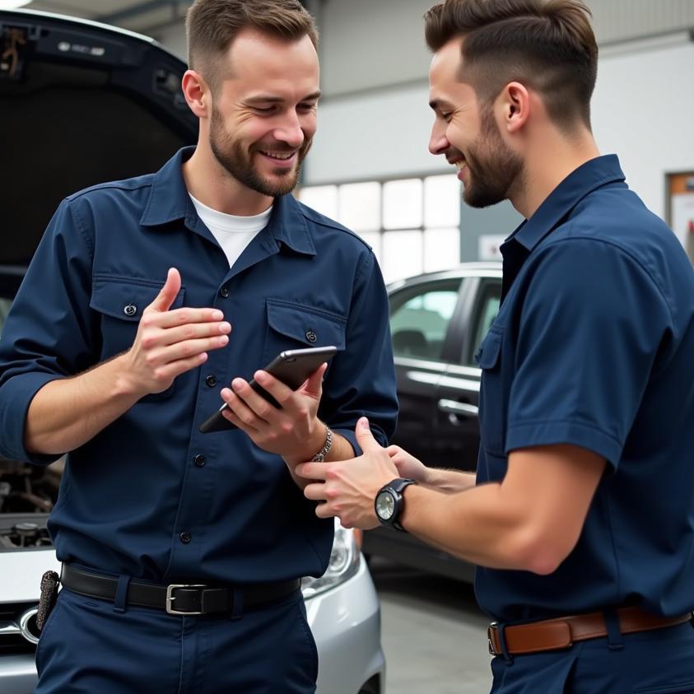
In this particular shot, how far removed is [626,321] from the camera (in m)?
1.41

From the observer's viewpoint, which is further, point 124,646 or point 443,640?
point 443,640

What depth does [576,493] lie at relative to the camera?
1420 mm

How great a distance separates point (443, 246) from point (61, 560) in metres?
12.2

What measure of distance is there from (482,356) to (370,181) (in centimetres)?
1299

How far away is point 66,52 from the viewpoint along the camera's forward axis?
2.94m

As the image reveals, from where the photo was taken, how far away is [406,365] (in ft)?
16.9

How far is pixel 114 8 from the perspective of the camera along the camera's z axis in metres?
16.0

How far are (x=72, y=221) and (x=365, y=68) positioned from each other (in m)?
12.8

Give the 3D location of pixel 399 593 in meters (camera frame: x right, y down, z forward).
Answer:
(0.25, 1.15, 5.43)

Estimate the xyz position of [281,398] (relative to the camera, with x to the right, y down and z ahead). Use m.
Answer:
(-0.10, 0.07, 1.67)

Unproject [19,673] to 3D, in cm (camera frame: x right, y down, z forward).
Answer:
(-66, 66, 233)

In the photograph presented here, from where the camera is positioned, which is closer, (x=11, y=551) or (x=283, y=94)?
(x=283, y=94)

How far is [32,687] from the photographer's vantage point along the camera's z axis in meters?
2.32

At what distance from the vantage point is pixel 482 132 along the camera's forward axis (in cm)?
163

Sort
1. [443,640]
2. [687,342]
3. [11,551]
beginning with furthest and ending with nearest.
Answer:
1. [443,640]
2. [11,551]
3. [687,342]

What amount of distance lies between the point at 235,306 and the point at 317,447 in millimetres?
281

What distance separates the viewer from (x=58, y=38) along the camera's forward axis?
2932mm

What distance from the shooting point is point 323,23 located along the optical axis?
14.8 meters

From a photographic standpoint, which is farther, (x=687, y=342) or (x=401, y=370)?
(x=401, y=370)

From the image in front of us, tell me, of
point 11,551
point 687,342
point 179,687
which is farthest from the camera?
point 11,551

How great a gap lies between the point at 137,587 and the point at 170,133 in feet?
5.55

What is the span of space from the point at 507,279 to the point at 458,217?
467 inches
